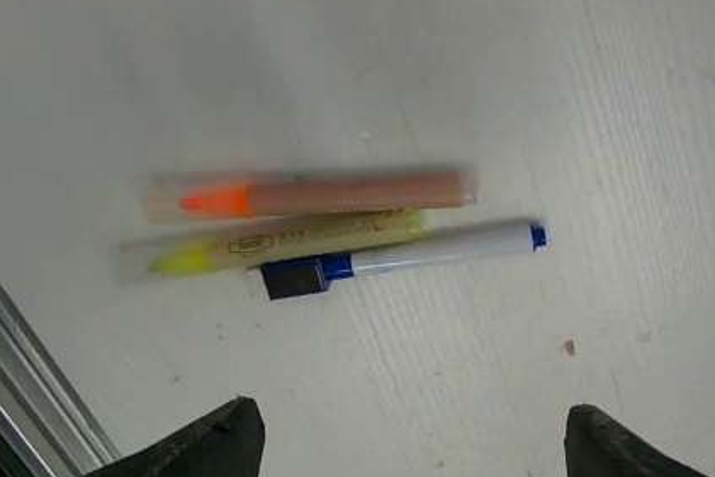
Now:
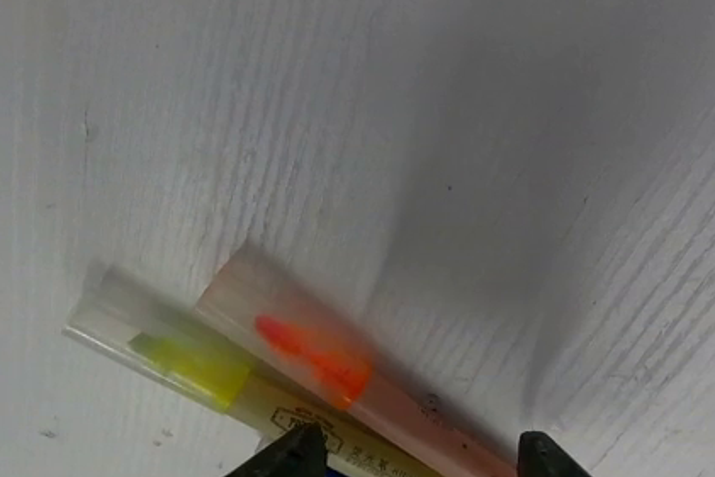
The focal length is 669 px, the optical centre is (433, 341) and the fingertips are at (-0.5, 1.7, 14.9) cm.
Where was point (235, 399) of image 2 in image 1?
[209, 258]
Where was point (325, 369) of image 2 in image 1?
[224, 200]
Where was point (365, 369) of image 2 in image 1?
[245, 188]
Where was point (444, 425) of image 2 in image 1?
[311, 185]
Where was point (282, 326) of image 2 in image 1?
[193, 198]
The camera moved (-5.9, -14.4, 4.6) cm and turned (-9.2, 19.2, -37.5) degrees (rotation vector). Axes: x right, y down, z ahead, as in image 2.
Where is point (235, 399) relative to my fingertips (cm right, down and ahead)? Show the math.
Match in image 1: (209, 258)
Lens distortion: small
Without the rotation = (209, 258) rotated by (9.2, -19.2, 37.5) degrees = (81, -103)
Parallax in y = -103 - 399 = -502 px
Pixels from centre = -103 - 341 = -444 px
Depth = (focal length * move down - pixels from centre * move ahead) / parallax = (669 * (-14.4) - (-444) * 4.6) / (-502) = (-9633.6 - (-2042.4)) / (-502) = -7591.2 / (-502) = 15.1 cm
Right of the camera = (x - centre x) * depth / focal length = (235 - 433) * 15.1 / 669 = -4.5 cm
Down from the camera = (y - centre y) * depth / focal length = (399 - 341) * 15.1 / 669 = 1.3 cm
Offset = (right, down, depth) - fingertips = (-4.5, 1.3, 15.1) - (-0.5, 1.7, 14.9) = (-4.0, -0.4, 0.2) cm
If I closed now, would that point be between the fingertips? maybe
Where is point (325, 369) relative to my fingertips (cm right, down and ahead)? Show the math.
Match in image 1: (224, 200)
Lens distortion: small
Without the rotation = (224, 200) rotated by (9.2, -19.2, 37.5) degrees = (141, -146)
Parallax in y = -146 - 369 = -515 px
Pixels from centre = -146 - 341 = -487 px
Depth = (focal length * move down - pixels from centre * move ahead) / parallax = (669 * (-14.4) - (-487) * 4.6) / (-515) = (-9633.6 - (-2240.2)) / (-515) = -7393.4 / (-515) = 14.4 cm
Right of the camera = (x - centre x) * depth / focal length = (325 - 433) * 14.4 / 669 = -2.3 cm
Down from the camera = (y - centre y) * depth / focal length = (369 - 341) * 14.4 / 669 = 0.6 cm
Offset = (right, down, depth) - fingertips = (-2.3, 0.6, 14.4) - (-0.5, 1.7, 14.9) = (-1.8, -1.1, -0.5) cm
If I closed now, would that point be between the fingertips? maybe
